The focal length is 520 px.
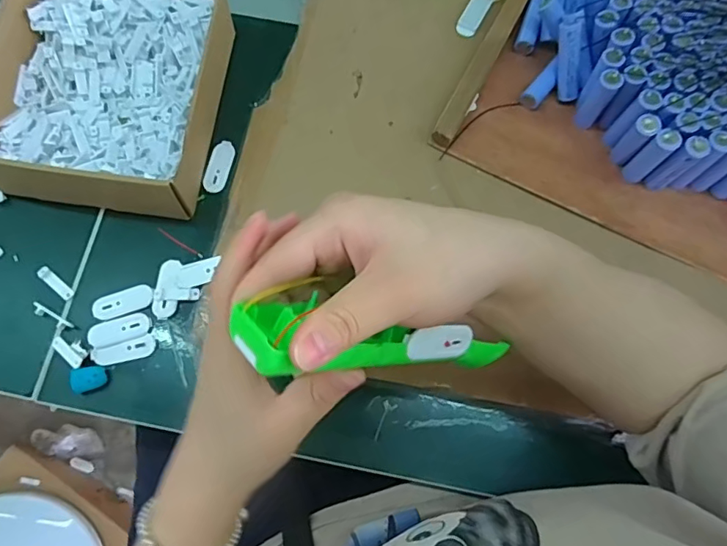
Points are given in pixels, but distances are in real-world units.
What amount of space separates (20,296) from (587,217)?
0.479 meters

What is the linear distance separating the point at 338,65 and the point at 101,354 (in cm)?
33.6

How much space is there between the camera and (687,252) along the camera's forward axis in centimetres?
45.3

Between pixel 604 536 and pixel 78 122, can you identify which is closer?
pixel 604 536

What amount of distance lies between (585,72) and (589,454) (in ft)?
1.082

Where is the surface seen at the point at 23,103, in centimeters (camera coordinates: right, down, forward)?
(-29.9, -14.9, 44.1)

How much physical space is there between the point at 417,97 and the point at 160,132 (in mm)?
236

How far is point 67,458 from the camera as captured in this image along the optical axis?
1.019 m

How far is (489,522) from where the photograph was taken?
0.305 m

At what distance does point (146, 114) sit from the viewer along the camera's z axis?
1.506ft

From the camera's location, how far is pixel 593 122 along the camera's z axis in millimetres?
479

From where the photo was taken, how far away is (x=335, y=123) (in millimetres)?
481

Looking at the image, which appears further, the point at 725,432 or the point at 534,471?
the point at 534,471

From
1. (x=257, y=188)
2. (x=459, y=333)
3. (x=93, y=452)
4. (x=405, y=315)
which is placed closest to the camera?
(x=405, y=315)

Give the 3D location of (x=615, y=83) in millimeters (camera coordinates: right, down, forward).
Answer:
(202, -152, 429)

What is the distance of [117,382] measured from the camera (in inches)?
16.05

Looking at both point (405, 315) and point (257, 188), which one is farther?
point (257, 188)

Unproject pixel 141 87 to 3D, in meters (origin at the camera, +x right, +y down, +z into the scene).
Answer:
(-0.204, -0.170, 0.467)

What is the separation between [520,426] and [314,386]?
235 millimetres

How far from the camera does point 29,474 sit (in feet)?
3.148

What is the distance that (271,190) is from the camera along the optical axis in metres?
0.461

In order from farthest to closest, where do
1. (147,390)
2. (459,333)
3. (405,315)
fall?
(147,390)
(459,333)
(405,315)

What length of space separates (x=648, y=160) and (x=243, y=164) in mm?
342
